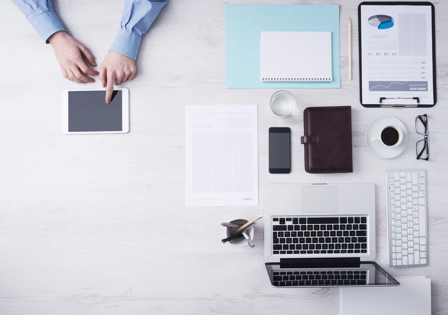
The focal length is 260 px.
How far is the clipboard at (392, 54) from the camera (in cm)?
93.3
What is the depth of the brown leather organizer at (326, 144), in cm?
89.4
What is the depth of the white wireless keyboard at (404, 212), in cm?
92.0
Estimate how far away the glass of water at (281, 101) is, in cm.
91.6
